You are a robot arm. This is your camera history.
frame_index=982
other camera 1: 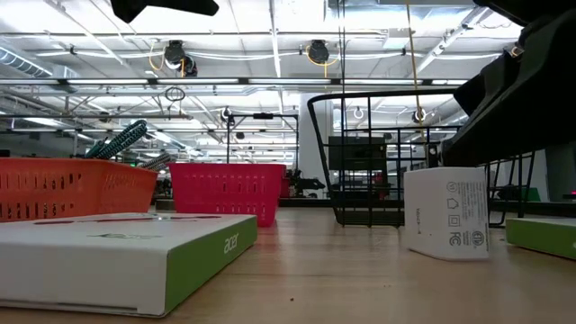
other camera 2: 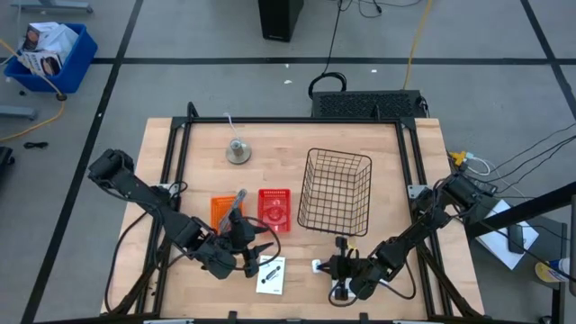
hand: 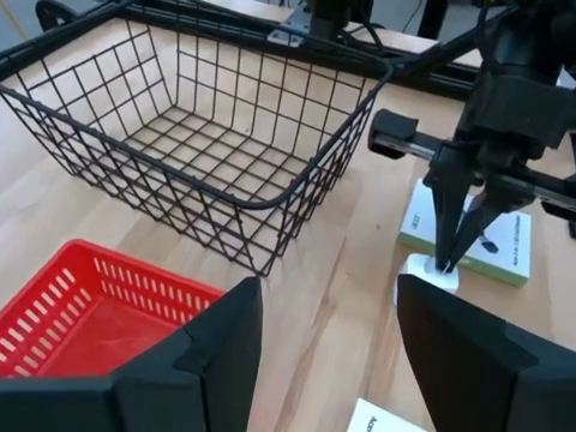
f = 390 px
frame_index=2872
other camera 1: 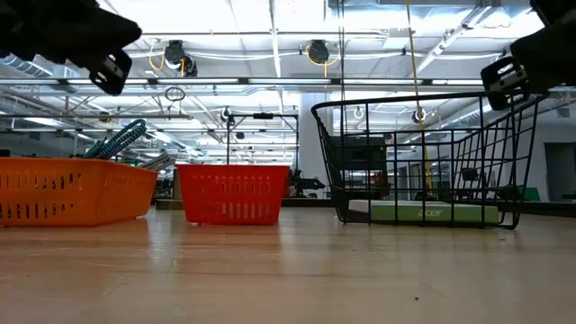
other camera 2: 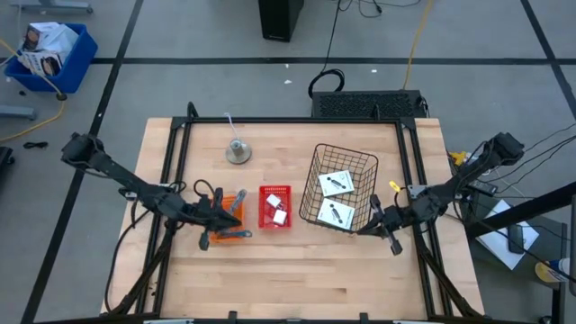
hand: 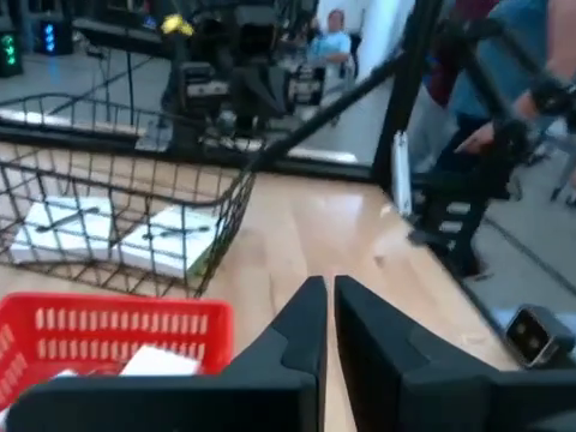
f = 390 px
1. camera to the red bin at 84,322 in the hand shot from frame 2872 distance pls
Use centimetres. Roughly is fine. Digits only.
28
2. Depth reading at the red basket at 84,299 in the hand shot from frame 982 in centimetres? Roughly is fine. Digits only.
30
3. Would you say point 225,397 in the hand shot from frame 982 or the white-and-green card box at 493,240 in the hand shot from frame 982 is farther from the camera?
white-and-green card box at 493,240 in the hand shot from frame 982
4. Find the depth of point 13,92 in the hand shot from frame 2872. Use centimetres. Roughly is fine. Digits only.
366
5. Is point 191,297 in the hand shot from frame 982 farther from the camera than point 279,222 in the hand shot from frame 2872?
No.
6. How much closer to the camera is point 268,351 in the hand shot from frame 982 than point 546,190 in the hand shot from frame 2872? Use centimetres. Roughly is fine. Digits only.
375
